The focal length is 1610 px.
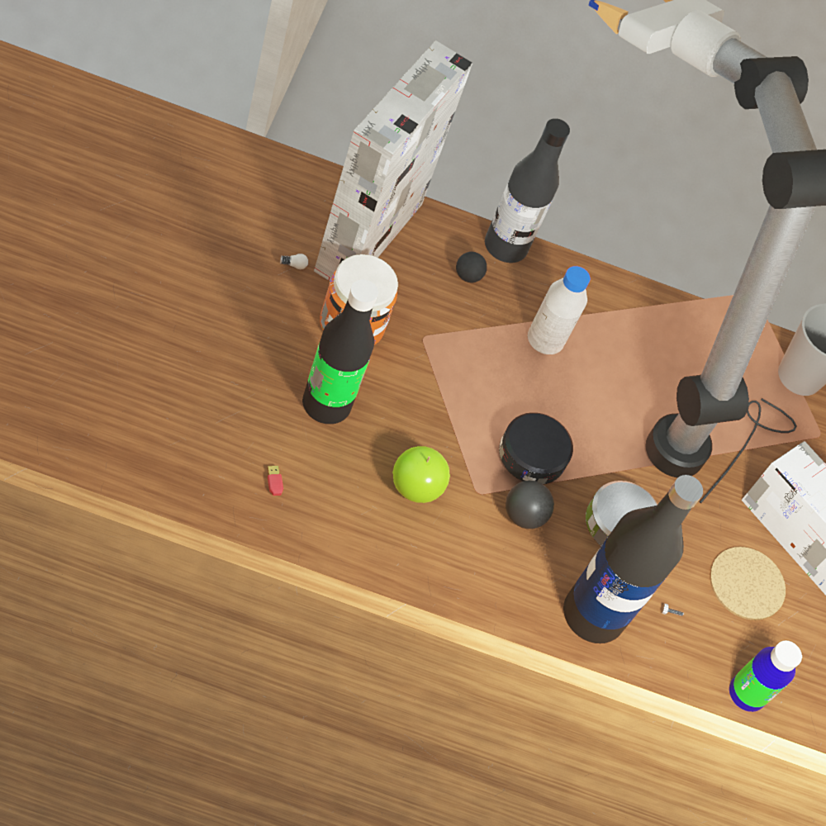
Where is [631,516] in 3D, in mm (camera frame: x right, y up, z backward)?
(230, -109, -1696)

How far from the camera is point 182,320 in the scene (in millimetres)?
1947

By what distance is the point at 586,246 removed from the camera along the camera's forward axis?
3.406m

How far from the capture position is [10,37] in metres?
3.357

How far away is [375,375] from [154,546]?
564 millimetres

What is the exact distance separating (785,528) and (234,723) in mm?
702

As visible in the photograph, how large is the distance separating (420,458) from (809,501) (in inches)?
18.16

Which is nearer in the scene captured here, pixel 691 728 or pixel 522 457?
pixel 691 728

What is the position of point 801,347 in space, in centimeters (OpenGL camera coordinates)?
(48.9, 8.3, -202.9)

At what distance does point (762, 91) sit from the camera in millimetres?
1826

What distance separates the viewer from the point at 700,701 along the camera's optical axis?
6.010 feet

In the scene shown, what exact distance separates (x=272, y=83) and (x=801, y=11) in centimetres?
148.4

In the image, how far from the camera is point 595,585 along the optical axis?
1.760m

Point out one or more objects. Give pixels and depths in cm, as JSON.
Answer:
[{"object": "bottle", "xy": [527, 197], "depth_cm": 199.6}]

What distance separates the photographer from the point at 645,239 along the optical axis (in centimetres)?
345.4

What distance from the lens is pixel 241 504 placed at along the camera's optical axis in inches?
72.22

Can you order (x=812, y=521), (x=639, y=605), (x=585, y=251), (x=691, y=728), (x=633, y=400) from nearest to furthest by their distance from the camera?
(x=691, y=728), (x=639, y=605), (x=812, y=521), (x=633, y=400), (x=585, y=251)

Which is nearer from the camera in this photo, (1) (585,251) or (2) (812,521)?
(2) (812,521)
